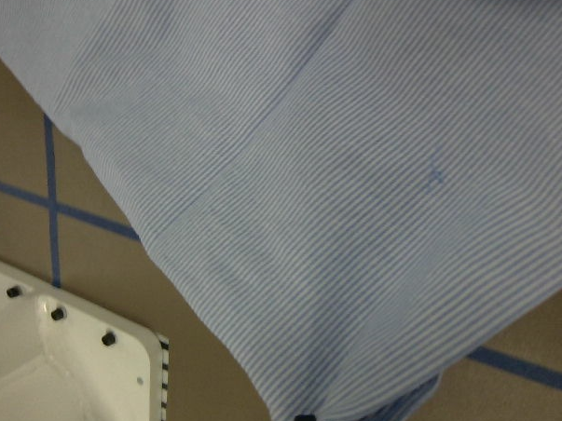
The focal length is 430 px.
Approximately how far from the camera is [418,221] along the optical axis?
18.8cm

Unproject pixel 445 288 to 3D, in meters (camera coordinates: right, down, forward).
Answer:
(0.062, 0.029, 0.164)

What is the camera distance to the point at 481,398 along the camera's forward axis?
0.238 meters

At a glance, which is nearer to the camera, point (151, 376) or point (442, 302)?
point (442, 302)

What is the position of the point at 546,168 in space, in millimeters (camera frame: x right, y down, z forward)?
(109, -17, 177)

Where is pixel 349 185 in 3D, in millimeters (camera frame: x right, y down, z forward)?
(30, -11, 191)

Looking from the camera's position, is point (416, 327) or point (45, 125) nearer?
point (416, 327)

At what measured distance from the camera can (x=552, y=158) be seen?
0.177m

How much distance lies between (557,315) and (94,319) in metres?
0.341

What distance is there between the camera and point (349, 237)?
18.7 centimetres

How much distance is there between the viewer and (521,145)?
185 millimetres

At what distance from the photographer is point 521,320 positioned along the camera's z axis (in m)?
0.221

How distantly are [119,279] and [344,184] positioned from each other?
24.3cm

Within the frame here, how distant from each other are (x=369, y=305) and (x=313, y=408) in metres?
0.046

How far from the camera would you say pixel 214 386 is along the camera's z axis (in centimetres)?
33.1

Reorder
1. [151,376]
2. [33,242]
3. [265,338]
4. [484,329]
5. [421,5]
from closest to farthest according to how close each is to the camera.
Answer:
[484,329], [265,338], [421,5], [151,376], [33,242]

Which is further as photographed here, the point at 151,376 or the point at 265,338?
the point at 151,376

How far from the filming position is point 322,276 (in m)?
0.182

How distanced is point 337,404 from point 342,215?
7.6 cm

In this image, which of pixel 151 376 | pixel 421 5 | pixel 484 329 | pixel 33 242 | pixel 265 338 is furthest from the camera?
pixel 33 242

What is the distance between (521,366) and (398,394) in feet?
0.372

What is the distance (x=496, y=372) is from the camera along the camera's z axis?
0.759ft

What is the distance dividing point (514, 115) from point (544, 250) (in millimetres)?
64
